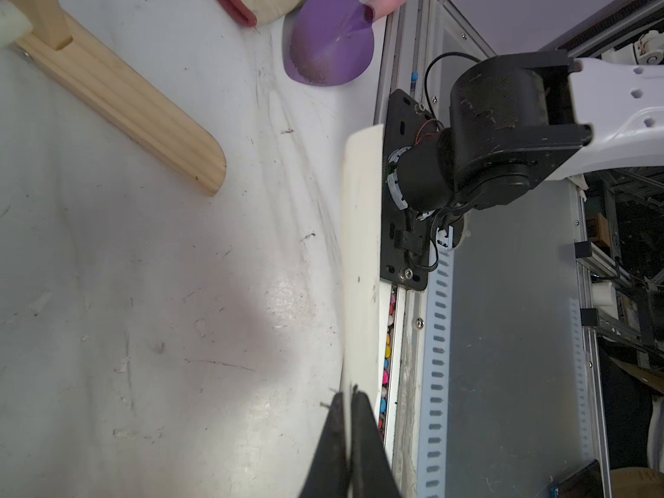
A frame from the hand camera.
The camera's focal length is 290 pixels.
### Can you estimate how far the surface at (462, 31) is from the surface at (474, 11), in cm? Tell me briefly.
Just about 3.4 cm.

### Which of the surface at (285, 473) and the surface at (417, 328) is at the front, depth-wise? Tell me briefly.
The surface at (285, 473) sits closer.

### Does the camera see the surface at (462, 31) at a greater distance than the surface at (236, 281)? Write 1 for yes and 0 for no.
1

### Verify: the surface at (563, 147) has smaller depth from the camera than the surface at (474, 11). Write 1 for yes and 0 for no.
1

